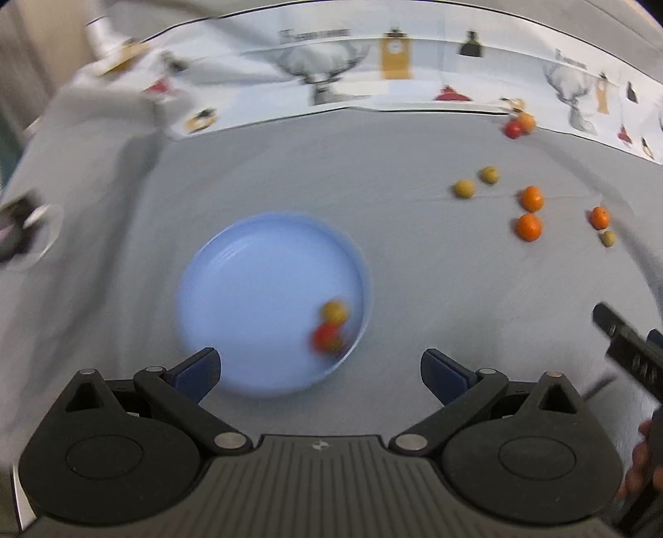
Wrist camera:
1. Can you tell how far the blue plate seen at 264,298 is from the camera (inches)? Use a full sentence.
The z-distance from the camera to the blue plate seen at 264,298 is 12.4 inches.
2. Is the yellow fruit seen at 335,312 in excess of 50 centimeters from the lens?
No
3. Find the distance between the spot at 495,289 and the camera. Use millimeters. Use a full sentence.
Measured from the camera, the spot at 495,289 is 314 millimeters away.
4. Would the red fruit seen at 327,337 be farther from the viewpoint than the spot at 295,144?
No
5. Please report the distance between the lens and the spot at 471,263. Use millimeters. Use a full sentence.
From the viewpoint of this photo, the spot at 471,263 is 332 millimeters away.
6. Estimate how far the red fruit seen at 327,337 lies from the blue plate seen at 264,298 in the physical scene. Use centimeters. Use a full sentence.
The vector from the blue plate seen at 264,298 to the red fruit seen at 327,337 has a length of 8.3 centimeters.
